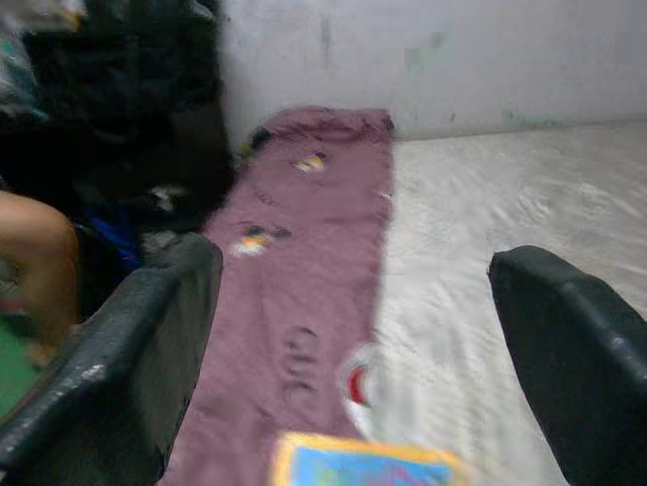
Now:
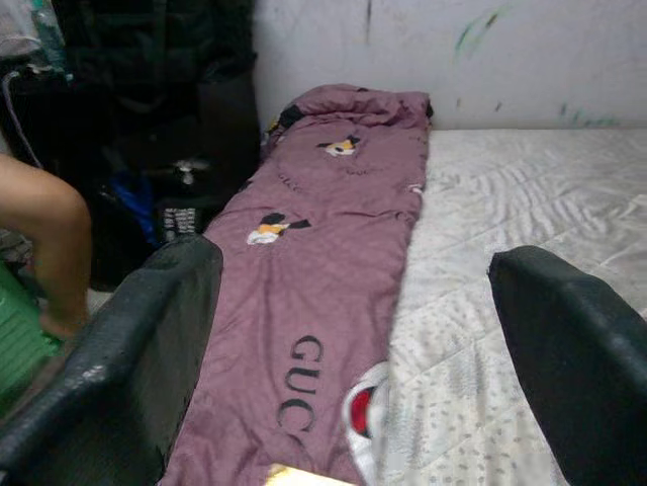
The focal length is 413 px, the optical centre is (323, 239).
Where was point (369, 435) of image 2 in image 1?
[367, 404]
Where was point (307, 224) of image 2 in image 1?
[288, 233]
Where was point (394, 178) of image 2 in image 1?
[364, 187]
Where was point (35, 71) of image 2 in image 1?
[8, 111]
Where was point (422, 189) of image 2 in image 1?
[390, 195]
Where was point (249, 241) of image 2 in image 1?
[234, 253]
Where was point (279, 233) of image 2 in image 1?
[262, 243]
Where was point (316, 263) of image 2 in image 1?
[301, 266]
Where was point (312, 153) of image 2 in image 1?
[284, 170]
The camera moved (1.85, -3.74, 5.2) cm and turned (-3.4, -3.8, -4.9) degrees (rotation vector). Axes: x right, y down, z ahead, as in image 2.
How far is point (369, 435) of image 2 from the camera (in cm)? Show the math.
Same point in image 1: (367, 404)
Lens distortion: small
Without the rotation = (367, 404) rotated by (3.4, 3.8, 4.9) degrees = (381, 382)
Shift in y = 382 - 435 = -53 px
Pixels from centre = 382 - 239 = 143 px
Depth = (focal length * move down - pixels from centre * move ahead) / shift = (413 * (-3.74) - 143 * 5.2) / (-53) = (-1544.62 - 743.6) / (-53) = -2288.22 / (-53) = 43.2 cm
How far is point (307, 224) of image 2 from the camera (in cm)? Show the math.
Same point in image 1: (288, 233)
Lens distortion: small
Without the rotation = (288, 233) rotated by (3.4, 3.8, 4.9) degrees = (317, 207)
Shift in y = 207 - 224 = -17 px
Pixels from centre = 207 - 239 = -32 px
Depth = (focal length * move down - pixels from centre * move ahead) / shift = (413 * (-3.74) - (-32) * 5.2) / (-17) = (-1544.62 - (-166.4)) / (-17) = -1378.22 / (-17) = 81.1 cm
